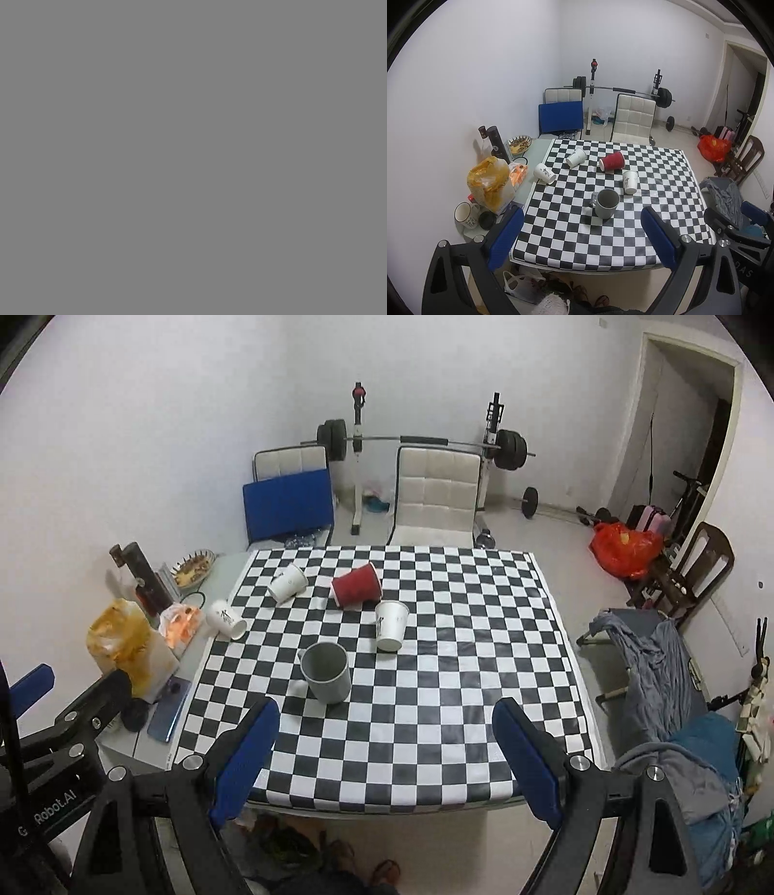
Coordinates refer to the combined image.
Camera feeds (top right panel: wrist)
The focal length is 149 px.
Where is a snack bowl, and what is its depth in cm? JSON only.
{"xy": [520, 143], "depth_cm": 85.9}
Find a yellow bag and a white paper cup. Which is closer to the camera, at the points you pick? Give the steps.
Yellow bag: pixel (490, 184), depth ≈ 39.3 cm
White paper cup: pixel (630, 181), depth ≈ 61.7 cm
Comparison: 39.3 < 61.7
Answer: yellow bag
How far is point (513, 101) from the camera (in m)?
0.868
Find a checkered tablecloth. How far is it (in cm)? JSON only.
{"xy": [652, 184], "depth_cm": 67.8}
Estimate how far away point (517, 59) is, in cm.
76.6
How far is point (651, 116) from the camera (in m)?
1.340
